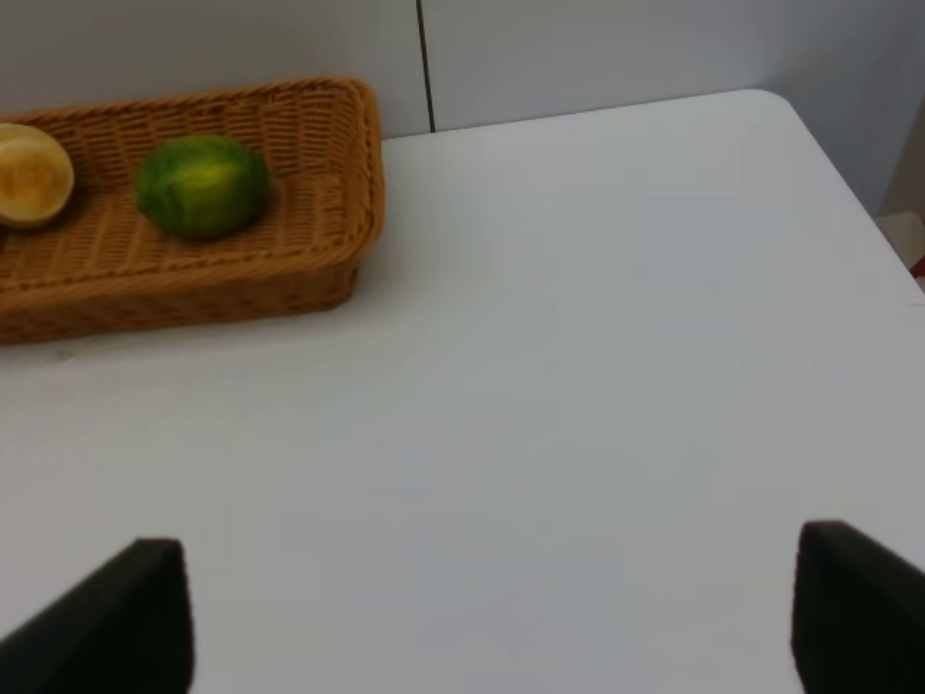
Operator question: is the tan basket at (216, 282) to the gripper's left in this view?
yes
